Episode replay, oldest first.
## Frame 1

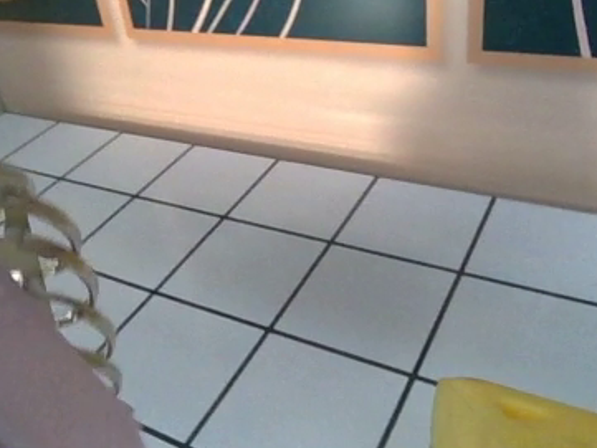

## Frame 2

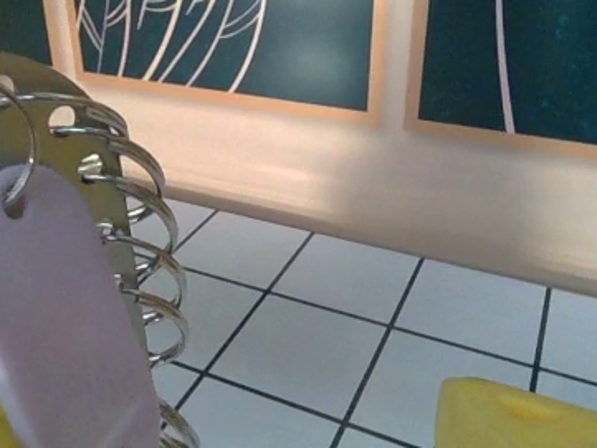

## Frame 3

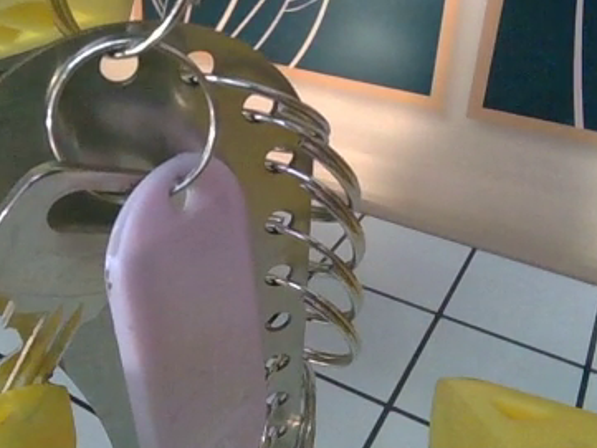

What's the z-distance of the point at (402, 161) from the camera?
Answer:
23.3 inches
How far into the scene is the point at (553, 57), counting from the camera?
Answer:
19.5 inches
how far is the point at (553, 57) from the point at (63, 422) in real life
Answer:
19.2 inches
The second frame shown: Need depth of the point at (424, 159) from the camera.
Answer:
22.1 inches
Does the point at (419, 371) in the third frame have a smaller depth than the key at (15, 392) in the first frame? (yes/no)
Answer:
No
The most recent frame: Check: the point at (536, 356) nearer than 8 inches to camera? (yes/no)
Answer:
No
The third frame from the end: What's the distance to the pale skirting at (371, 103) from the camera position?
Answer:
22.7 inches
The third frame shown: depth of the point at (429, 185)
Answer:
23.2 inches
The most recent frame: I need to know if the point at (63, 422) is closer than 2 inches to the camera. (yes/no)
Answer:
No
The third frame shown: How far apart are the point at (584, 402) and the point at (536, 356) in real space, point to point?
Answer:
1.7 inches
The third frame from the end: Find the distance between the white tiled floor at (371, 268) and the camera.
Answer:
19.3 inches
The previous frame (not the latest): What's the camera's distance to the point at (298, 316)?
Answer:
19.8 inches
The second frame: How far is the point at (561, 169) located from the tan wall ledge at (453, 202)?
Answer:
3.5 inches
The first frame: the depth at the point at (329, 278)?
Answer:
19.1 inches
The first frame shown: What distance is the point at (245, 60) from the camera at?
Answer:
24.0 inches
